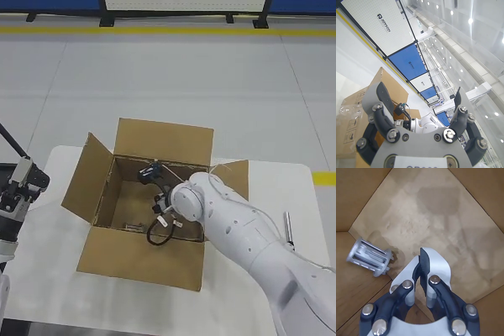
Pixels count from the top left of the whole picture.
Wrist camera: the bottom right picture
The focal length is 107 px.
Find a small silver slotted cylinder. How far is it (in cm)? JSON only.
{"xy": [369, 257], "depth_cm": 16.9}
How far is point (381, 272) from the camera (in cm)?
18.2
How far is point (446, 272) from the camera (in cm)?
9.3
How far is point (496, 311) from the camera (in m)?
0.17
